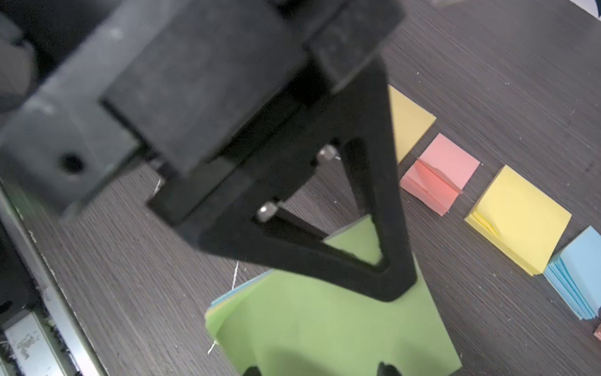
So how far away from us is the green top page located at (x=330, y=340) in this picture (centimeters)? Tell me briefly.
Roughly 10.9 centimetres.
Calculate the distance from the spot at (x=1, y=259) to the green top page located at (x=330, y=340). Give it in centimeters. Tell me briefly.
My estimate is 29.5 centimetres.
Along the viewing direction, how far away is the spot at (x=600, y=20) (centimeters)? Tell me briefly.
Roughly 41.4 centimetres.
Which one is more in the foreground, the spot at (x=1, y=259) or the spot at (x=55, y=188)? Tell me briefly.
The spot at (x=55, y=188), it seems.
